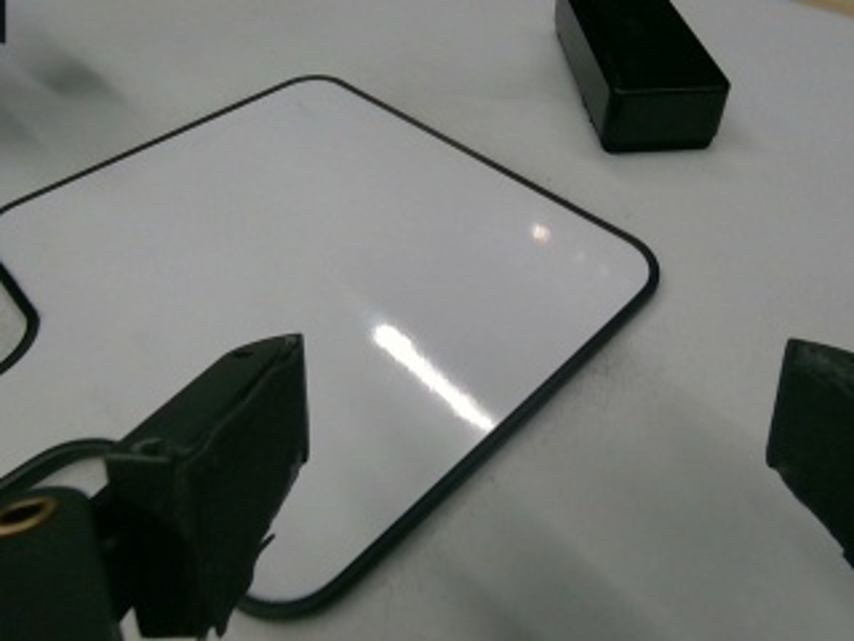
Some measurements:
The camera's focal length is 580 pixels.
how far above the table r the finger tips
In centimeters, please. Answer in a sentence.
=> I'd estimate 5.0 cm.
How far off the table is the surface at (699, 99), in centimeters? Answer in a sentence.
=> Its height is 2.2 cm.
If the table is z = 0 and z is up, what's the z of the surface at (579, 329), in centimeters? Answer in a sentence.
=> Its height is 0.0 cm.
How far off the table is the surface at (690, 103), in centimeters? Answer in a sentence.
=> Its height is 2.0 cm.
